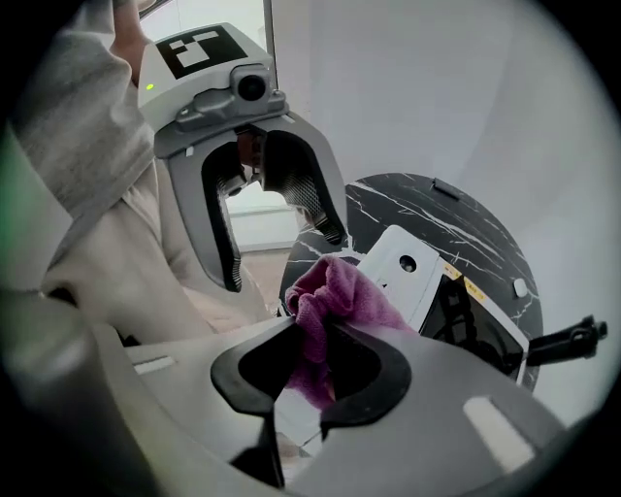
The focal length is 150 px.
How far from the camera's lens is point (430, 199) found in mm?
347

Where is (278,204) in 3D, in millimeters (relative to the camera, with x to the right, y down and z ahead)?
(-282, -355, 1229)

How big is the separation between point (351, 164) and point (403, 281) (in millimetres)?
607

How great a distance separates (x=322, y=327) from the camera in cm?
9.7

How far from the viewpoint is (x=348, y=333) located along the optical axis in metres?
0.08

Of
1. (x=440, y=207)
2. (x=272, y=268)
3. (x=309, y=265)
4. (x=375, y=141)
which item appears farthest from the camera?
(x=272, y=268)

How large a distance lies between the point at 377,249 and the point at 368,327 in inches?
4.27

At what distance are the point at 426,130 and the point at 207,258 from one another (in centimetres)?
84.5

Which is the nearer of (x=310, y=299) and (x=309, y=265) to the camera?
(x=310, y=299)

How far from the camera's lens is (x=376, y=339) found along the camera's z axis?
65 millimetres

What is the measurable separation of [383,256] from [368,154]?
588mm

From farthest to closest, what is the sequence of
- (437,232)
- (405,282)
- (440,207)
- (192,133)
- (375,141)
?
(375,141)
(440,207)
(437,232)
(405,282)
(192,133)

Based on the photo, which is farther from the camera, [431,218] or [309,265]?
[431,218]

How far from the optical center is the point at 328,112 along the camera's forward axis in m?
0.42

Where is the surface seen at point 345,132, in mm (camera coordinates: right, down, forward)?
(134, -439, 481)

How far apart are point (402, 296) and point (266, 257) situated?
1071 mm

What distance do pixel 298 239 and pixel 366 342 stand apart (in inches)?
9.14

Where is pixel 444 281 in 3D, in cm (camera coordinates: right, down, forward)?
(16.2, 4.4, 13.9)

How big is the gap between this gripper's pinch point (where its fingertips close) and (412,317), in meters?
0.11

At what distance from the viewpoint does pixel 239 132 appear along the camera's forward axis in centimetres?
8.6

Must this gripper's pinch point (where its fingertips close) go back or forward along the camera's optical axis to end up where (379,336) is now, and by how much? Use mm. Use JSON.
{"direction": "back", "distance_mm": 39}

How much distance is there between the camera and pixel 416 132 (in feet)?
1.50

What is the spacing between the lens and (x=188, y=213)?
0.220 ft

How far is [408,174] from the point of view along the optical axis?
0.42 metres

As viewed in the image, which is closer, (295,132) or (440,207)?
(295,132)

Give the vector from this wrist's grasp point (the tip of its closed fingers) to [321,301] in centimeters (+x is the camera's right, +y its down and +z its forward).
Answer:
(1.5, -1.0, 0.0)

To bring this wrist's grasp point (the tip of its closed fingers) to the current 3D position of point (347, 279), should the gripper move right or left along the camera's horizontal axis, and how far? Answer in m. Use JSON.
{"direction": "right", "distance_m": 0.036}
